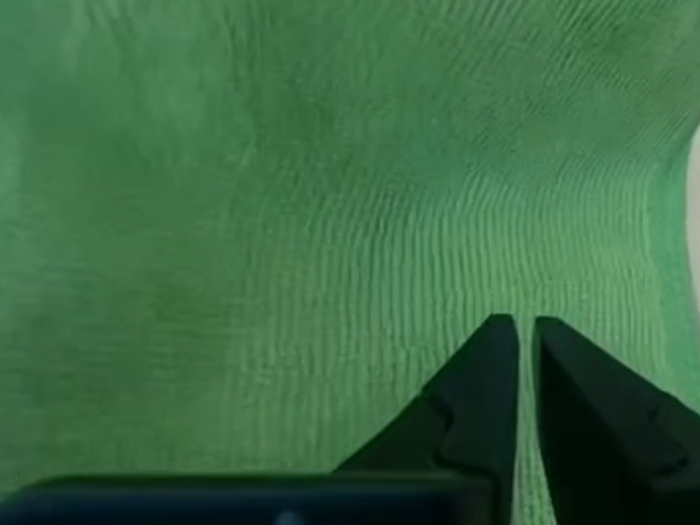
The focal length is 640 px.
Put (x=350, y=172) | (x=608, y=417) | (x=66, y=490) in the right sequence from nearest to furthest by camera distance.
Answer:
(x=66, y=490), (x=608, y=417), (x=350, y=172)

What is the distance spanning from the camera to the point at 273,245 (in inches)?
4.82

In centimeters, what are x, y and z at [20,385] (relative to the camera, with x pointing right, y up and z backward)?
(-4.8, -1.8, -10.6)

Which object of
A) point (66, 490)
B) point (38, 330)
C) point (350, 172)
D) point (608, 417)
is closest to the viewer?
point (66, 490)

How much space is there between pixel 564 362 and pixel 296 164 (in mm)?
67

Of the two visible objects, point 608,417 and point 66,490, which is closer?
point 66,490

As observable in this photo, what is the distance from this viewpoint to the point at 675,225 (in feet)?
0.495

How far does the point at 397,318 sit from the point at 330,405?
0.020 meters

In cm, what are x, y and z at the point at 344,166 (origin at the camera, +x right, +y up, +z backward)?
(-0.1, 1.9, -12.9)

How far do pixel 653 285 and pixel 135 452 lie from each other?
0.368 feet

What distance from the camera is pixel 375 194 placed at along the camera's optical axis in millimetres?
129

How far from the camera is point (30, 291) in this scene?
10.9 cm

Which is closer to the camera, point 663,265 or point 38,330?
point 38,330

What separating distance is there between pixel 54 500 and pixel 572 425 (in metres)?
0.056

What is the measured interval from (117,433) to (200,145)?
50 millimetres

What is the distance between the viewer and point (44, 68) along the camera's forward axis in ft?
0.380

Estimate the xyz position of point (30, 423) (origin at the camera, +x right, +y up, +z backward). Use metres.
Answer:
(-0.046, -0.024, -0.105)

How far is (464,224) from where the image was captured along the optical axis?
131 millimetres

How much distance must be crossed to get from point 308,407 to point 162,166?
0.163 feet

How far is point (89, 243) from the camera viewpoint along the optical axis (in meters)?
0.114

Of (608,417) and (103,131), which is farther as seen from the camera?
(103,131)

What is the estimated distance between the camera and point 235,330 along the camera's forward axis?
11.6cm

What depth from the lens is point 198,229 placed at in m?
0.120
